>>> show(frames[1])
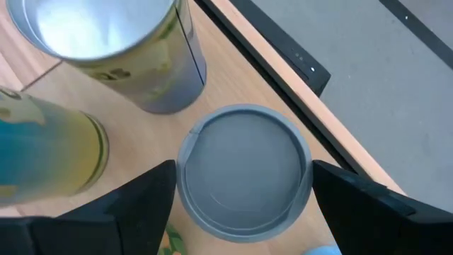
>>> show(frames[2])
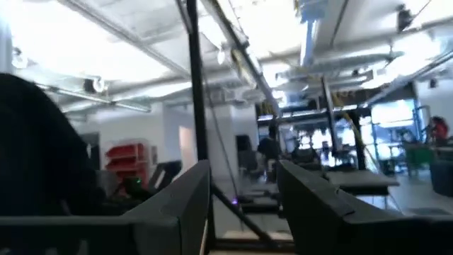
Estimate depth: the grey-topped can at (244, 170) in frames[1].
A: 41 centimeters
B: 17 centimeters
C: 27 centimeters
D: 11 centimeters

D

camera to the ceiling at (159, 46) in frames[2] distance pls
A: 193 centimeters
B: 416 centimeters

B

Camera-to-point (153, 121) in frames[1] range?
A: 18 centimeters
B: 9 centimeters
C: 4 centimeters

A

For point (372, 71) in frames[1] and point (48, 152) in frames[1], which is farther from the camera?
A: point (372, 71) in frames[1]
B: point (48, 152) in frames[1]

A

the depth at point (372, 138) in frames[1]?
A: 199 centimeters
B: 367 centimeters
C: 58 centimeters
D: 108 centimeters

D

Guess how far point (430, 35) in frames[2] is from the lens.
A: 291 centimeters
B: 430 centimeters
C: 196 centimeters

B

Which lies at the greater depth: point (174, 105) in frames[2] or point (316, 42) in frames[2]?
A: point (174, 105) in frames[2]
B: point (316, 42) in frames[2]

A

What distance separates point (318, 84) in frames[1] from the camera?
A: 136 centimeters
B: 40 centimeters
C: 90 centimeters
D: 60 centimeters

D

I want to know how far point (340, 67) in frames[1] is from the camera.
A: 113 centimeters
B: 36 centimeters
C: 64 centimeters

A

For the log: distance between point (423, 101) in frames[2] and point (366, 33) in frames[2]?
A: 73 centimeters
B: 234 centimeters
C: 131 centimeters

B

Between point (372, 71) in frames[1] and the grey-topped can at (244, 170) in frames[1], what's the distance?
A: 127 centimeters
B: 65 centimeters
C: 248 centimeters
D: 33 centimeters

A

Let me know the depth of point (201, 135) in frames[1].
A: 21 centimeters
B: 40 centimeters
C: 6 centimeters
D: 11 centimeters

D

